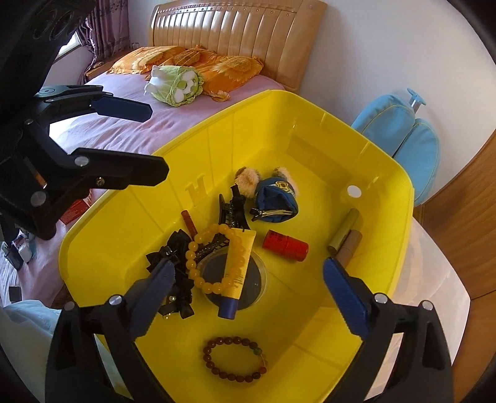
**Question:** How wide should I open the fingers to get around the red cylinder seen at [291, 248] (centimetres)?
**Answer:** Roughly 2.5cm

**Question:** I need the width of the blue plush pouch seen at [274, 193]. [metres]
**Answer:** Roughly 0.048m

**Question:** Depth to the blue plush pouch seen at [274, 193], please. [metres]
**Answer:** Roughly 0.210m

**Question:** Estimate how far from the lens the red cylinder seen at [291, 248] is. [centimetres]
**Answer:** Roughly 21.7cm

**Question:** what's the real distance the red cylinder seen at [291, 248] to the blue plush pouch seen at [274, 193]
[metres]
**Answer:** Roughly 0.068m

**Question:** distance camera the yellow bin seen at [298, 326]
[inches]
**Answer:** Roughly 7.6in

